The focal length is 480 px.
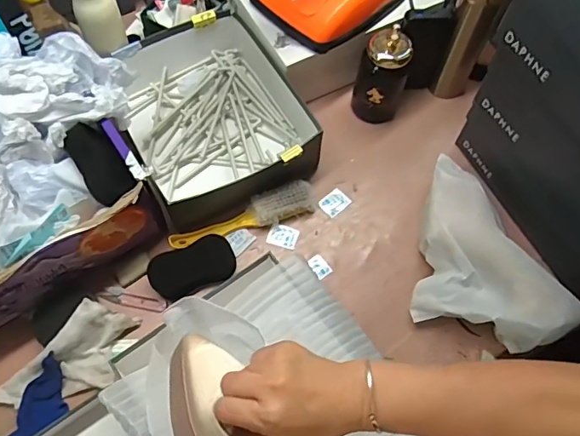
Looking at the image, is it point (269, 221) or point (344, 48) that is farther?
point (344, 48)

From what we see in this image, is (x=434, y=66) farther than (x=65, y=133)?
Yes

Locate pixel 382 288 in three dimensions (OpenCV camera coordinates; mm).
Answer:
(136, 105, 720)

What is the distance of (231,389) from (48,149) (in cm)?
43.3

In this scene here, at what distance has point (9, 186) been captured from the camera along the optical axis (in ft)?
1.989

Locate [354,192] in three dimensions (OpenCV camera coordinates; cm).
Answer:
(10.2, -4.0, 78.4)

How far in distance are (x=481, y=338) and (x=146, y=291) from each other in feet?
1.590

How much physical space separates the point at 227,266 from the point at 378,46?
396 mm

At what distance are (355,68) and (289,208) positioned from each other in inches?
10.59

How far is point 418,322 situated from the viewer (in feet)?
2.243

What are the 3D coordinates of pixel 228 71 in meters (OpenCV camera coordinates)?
(-0.110, -0.259, 0.861)

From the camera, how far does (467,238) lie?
66.5cm

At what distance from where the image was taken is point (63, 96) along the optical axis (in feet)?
2.056

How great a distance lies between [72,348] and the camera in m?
0.628

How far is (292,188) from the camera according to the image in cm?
75.2

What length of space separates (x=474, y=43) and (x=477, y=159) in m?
0.175

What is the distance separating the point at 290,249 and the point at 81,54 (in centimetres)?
40.5

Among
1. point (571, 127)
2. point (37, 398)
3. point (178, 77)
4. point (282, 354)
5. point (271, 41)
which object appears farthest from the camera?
point (178, 77)

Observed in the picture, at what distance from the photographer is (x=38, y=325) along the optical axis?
0.660 metres

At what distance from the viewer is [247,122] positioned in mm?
817

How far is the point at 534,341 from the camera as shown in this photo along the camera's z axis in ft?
2.089

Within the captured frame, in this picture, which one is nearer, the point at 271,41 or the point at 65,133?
the point at 65,133

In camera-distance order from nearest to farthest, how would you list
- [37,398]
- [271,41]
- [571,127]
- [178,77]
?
[571,127]
[37,398]
[271,41]
[178,77]
